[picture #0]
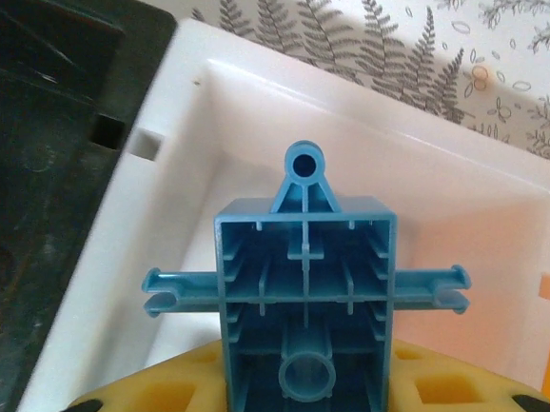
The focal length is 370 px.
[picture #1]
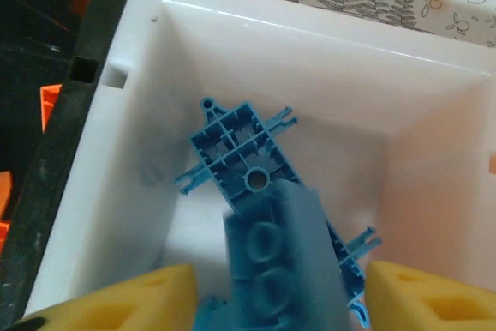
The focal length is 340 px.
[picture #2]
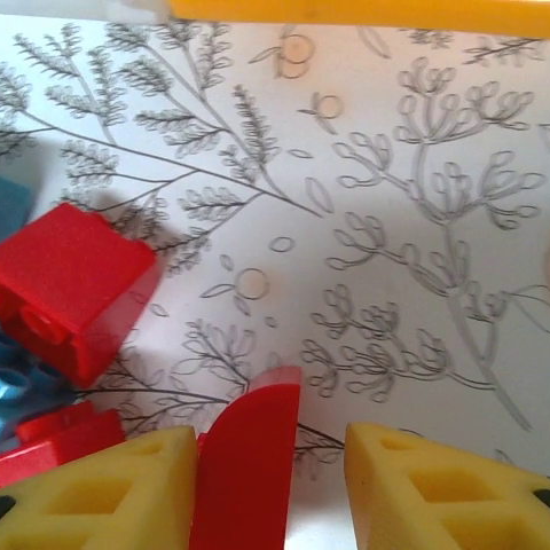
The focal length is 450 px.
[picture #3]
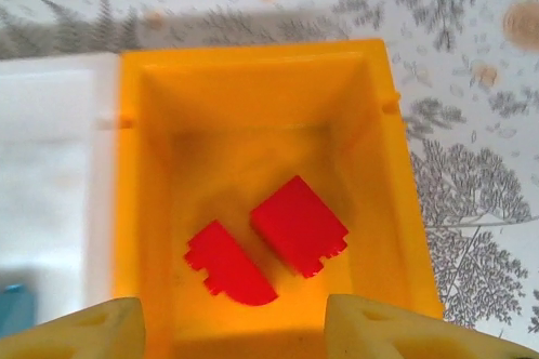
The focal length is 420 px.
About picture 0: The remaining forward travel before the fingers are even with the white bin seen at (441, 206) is 57 mm.
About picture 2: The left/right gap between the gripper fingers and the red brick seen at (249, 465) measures 5 mm to the left.
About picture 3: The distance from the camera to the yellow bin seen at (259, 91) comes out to 207 mm.
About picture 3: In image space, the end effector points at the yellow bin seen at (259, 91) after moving up.
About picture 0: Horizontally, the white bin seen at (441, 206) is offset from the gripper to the right.
